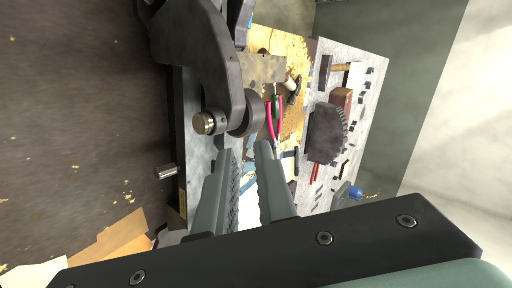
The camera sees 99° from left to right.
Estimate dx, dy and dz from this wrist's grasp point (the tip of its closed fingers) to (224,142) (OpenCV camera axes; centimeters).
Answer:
(-3.6, -1.1, 14.4)

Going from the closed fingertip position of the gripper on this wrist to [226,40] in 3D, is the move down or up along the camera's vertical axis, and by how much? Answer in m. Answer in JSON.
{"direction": "up", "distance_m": 0.105}

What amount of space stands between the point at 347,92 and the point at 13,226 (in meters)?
0.834

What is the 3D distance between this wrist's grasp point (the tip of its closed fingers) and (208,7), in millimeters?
147

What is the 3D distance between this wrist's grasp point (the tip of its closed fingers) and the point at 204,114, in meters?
0.072

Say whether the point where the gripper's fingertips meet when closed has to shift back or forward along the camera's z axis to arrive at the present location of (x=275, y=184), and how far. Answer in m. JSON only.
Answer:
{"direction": "back", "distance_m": 0.052}

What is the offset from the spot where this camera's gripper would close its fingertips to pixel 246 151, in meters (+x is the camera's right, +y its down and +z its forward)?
(-0.015, 0.008, 0.357)

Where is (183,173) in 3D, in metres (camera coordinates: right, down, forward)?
(-0.097, 0.040, 0.295)

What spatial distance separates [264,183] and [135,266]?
5.8 cm

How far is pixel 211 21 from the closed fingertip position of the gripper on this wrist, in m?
0.131

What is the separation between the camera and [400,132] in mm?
1959

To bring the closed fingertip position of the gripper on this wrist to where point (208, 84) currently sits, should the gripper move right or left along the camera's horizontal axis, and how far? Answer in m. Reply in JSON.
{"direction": "left", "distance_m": 0.040}

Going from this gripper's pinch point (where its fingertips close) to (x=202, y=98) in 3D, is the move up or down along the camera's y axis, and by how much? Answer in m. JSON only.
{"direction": "up", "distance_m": 0.065}

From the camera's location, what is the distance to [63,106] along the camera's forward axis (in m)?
0.232

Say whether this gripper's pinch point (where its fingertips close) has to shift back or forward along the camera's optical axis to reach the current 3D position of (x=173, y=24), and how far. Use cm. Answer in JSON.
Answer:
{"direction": "forward", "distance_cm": 7.7}

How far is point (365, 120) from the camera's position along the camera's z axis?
4.622 feet

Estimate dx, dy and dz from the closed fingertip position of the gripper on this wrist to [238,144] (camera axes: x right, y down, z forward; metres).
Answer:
(-0.022, -0.008, 0.205)

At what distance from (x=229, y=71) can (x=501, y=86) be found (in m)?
2.199

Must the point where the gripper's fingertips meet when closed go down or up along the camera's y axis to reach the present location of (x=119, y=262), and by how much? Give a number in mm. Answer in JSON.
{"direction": "down", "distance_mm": 26}

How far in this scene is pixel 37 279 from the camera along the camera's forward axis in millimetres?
259
